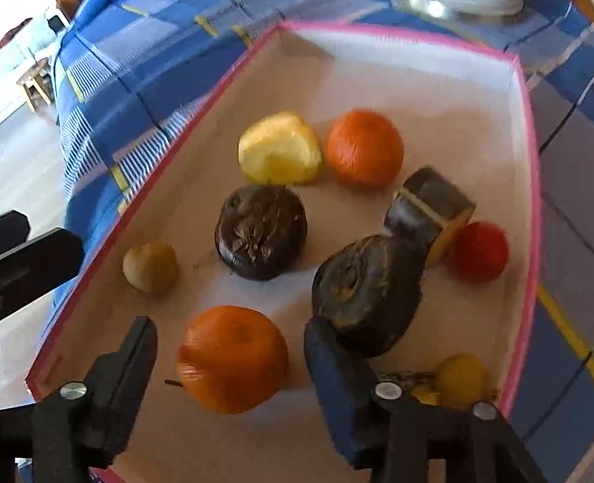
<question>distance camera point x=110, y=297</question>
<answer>~16.2 cm.</answer>
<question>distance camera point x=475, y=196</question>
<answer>~16.5 cm.</answer>
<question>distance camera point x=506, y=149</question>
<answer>~17.4 cm.</answer>
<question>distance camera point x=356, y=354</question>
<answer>~10.0 cm.</answer>
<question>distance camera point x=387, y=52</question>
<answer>~21.9 cm.</answer>
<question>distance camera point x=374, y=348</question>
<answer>~11.0 cm.</answer>
